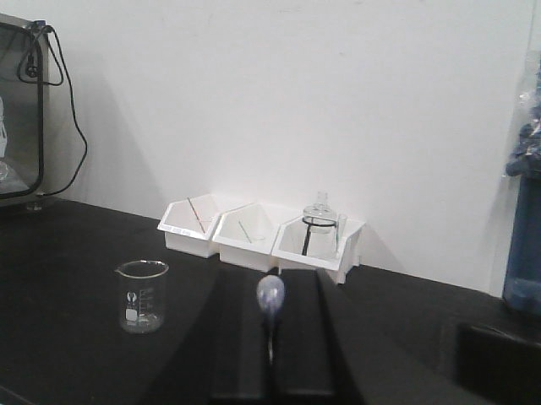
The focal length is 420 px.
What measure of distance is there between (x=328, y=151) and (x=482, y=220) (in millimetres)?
391

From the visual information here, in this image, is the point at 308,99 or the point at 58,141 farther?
the point at 58,141

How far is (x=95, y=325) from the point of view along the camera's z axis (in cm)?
67.3

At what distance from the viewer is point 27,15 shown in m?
1.478

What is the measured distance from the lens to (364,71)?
1.011 m

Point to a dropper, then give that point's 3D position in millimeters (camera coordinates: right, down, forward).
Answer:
(270, 295), at (0, 27, 105)

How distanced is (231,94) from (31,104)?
2.060 ft

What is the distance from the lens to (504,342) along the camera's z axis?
2.358 ft

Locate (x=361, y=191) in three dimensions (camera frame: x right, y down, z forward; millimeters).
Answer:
(231, 4, 1048)

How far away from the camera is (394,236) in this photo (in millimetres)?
1027

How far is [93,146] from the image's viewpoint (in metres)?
1.427

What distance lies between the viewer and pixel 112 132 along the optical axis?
1.382 metres

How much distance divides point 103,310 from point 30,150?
2.652ft

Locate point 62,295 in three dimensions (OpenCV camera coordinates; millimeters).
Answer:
(-380, 196, 768)

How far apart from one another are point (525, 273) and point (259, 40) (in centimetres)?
84.2

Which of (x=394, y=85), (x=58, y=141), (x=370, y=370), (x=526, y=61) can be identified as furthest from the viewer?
(x=58, y=141)

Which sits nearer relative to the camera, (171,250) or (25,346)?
(25,346)

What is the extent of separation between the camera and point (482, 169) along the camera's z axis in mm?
926
